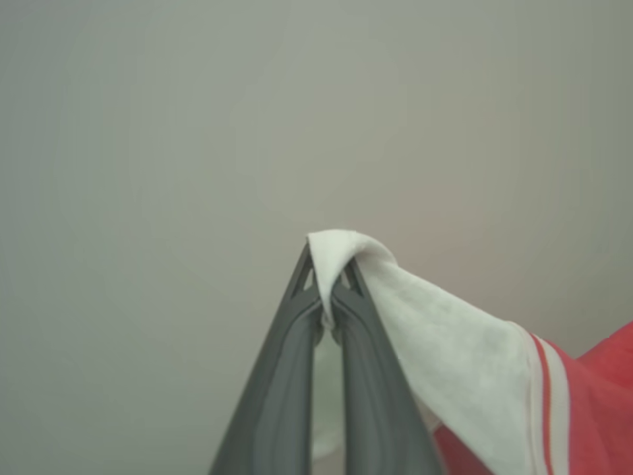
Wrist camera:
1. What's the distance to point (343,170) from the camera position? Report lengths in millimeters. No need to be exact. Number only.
328
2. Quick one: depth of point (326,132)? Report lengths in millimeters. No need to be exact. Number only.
316
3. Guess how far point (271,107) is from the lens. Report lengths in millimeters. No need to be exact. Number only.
302
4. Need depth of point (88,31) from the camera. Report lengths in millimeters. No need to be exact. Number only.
263
